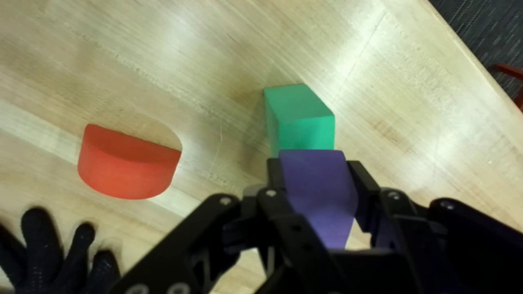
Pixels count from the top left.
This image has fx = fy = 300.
(1) To increase the gap between the purple block at 322,196 and the glove at 41,274 by moving only the purple block at 322,196, do I sweep it right or left in the image? Format: JSON
Solution: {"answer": "right"}
(2) Towing the glove at 41,274 and the purple block at 322,196 away from the lens together, is the glove at 41,274 the trailing one? Format: JSON
Solution: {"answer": "no"}
(3) Suppose the image is mirrored across its horizontal midline. Is the glove at 41,274 then right or left of centre? Format: JSON
Solution: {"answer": "left"}
(4) If the red half-round block at 128,164 started tipping sideways toward the green block at 298,115, which side of the red half-round block at 128,164, left or right as the camera sees it, would need a brace? Format: JSON
Solution: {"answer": "right"}
(5) Which direction, right or left from the camera's perspective, does the red half-round block at 128,164 travel if someone pushes it directly toward the green block at 298,115? Format: JSON
Solution: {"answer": "right"}
